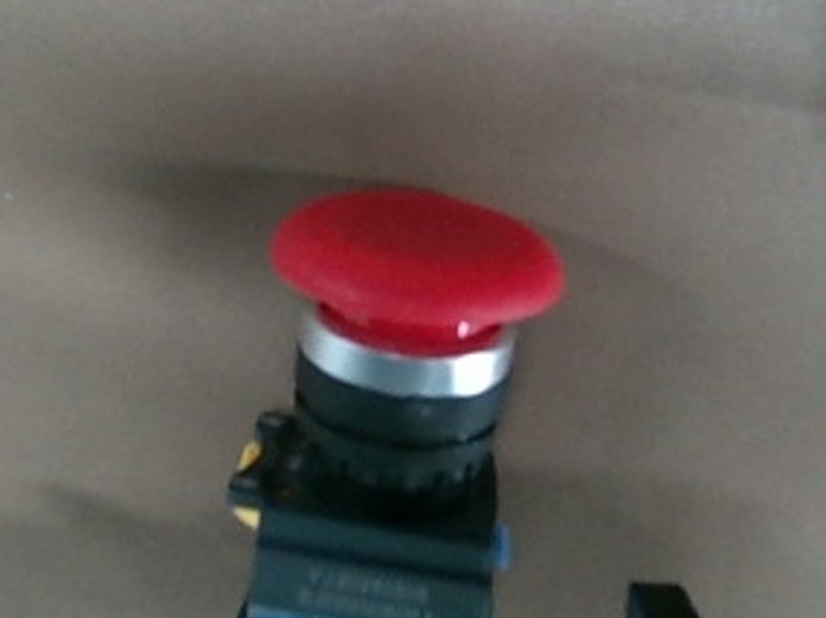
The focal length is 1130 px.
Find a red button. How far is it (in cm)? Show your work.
Pixel: (415, 262)
Edges: (270, 242), (557, 300)
Size in the image = sqrt((557 - 270)^2 + (300 - 242)^2) = 293 px
Real size: about 3.7 cm
Depth = focal length * real size / size in the image = 1130 * 3.7 / 293 = 14.3 cm
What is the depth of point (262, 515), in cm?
14.8
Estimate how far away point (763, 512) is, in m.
0.17
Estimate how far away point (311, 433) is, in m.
0.15
